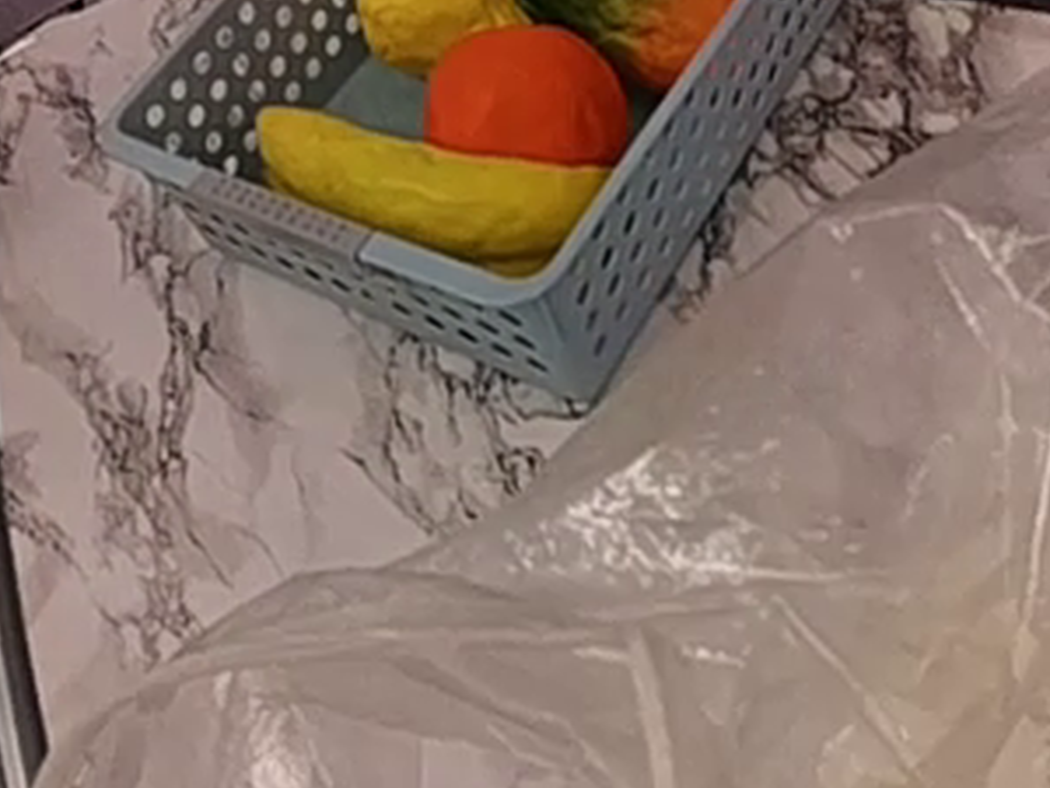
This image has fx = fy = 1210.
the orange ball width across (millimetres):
70
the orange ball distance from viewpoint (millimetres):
411
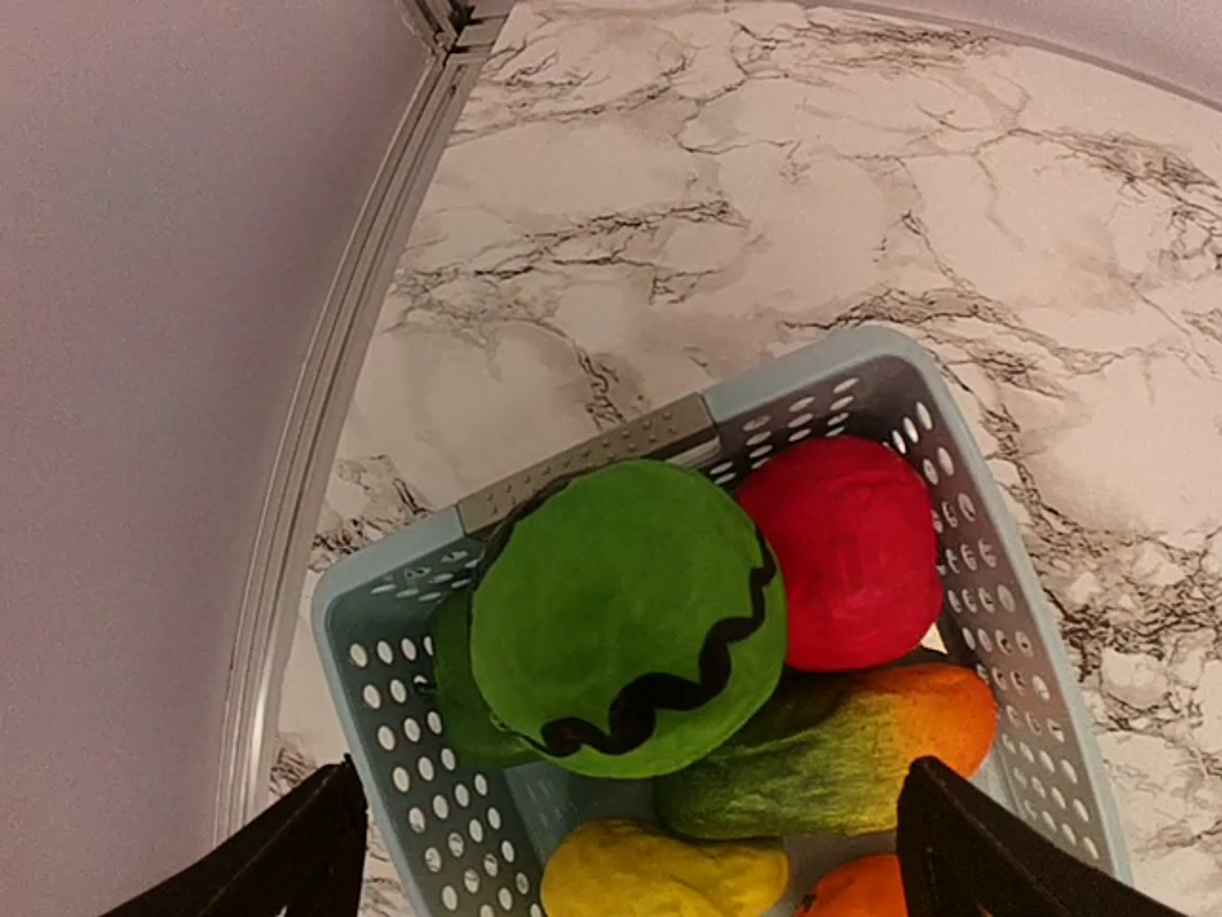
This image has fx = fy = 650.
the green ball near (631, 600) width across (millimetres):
73
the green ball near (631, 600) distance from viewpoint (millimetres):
127
